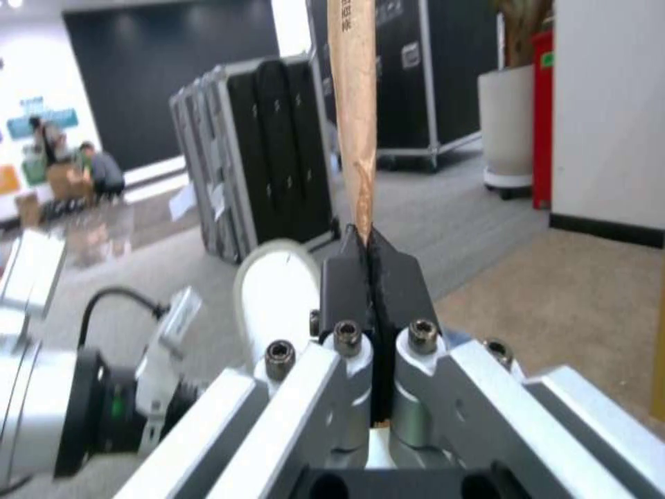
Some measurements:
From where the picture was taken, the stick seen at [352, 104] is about 12.6 cm away.
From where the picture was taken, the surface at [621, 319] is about 87.5 cm away.
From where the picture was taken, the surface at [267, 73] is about 148.1 cm away.
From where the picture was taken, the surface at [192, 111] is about 175.7 cm away.
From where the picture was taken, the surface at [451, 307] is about 110.4 cm away.
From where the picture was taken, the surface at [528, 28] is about 159.4 cm away.
